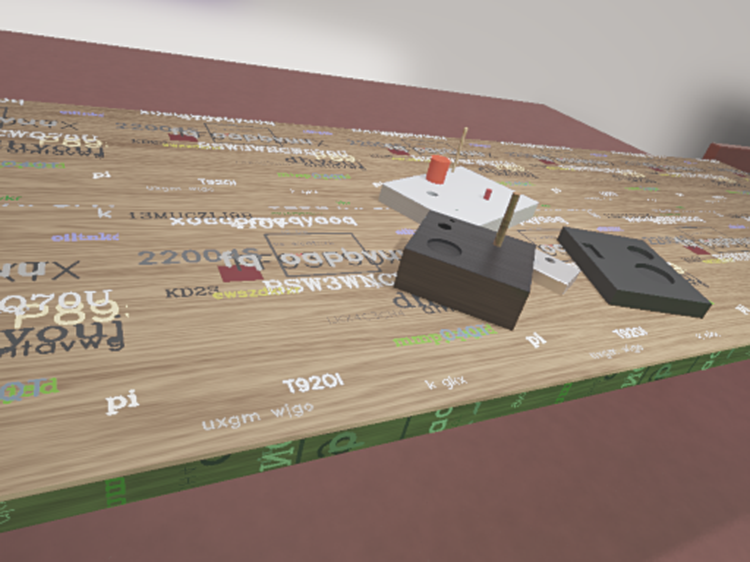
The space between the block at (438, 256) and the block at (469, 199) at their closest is 2.9 cm.
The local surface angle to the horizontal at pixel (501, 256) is 0°.
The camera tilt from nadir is 59°.
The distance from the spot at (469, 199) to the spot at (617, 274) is 21.1 cm.
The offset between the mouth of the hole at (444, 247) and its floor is 0.4 cm.
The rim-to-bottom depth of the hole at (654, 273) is 0.7 cm.
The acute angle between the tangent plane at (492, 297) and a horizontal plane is 90°.
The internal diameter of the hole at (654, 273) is 4.9 cm.
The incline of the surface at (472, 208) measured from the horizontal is 0°.
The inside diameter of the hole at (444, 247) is 3.7 cm.
